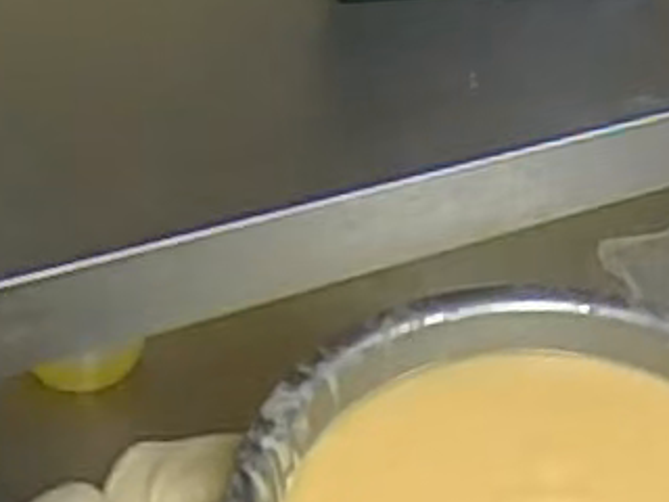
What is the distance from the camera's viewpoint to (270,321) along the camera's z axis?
2.795 ft

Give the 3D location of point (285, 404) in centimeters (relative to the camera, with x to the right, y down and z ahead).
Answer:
(-2.4, 7.6, 66.4)

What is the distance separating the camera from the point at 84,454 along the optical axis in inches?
32.18

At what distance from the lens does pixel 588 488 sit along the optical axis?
0.662 meters

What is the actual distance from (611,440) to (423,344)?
4.43 inches

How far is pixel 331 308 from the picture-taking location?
2.842 ft

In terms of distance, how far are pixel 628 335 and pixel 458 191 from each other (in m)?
0.255

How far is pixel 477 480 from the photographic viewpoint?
0.664 meters

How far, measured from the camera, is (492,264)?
2.916 feet

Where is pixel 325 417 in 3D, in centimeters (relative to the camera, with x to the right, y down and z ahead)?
(-0.4, 8.6, 69.0)

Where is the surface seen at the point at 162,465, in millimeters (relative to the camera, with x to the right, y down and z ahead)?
(-92, 116, 727)

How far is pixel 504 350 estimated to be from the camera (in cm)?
71.9

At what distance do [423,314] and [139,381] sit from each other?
0.673 ft

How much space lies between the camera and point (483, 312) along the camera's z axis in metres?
0.726

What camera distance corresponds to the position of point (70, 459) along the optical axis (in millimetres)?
813

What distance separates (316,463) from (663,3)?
282 millimetres

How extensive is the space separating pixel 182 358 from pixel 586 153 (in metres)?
0.374

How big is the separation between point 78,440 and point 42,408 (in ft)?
0.099
